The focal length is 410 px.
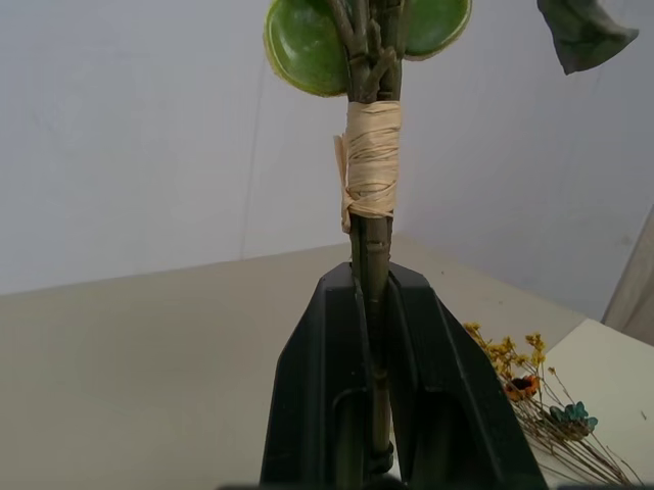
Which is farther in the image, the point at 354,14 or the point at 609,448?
the point at 609,448

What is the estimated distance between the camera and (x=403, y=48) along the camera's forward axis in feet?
0.26

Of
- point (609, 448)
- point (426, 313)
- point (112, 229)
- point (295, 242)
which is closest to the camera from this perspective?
point (426, 313)

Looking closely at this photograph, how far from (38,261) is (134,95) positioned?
0.21 m

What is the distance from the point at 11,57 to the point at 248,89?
0.25 metres

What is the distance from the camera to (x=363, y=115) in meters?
0.08

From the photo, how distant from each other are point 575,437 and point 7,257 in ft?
1.85

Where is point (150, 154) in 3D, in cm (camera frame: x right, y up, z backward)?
(-20.7, 10.9, -46.8)

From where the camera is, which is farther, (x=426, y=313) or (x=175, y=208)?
(x=175, y=208)

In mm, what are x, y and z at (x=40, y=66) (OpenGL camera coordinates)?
(-273, 172, -375)

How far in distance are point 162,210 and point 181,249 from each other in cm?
6.1

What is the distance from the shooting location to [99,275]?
47.4 centimetres

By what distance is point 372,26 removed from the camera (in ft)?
0.25

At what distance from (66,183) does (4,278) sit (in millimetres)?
117

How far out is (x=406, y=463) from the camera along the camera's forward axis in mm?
72

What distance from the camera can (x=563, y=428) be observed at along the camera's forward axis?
339 mm

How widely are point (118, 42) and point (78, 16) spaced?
38 millimetres

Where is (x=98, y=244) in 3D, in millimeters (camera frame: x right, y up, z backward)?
(-266, 4, -462)

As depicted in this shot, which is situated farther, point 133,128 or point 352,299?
point 133,128

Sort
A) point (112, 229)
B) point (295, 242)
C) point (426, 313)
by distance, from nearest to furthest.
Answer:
1. point (426, 313)
2. point (112, 229)
3. point (295, 242)

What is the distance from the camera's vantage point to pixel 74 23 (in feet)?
1.25

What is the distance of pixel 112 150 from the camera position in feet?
1.45

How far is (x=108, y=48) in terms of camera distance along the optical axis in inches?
15.98
